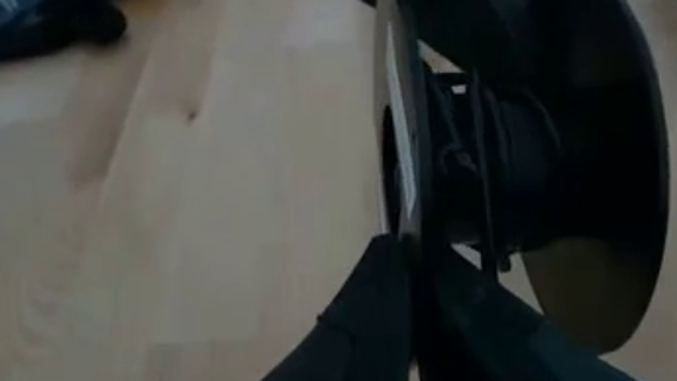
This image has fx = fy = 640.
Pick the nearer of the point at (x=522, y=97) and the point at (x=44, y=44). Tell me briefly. Closer: the point at (x=522, y=97)
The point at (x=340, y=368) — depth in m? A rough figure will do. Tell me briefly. It's about 0.06 m away.
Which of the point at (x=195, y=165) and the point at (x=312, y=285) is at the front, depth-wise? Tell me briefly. The point at (x=312, y=285) is closest.
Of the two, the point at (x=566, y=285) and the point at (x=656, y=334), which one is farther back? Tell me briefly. The point at (x=656, y=334), it's more distant.
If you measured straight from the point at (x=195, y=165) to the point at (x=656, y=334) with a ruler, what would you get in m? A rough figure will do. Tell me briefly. About 0.21 m.
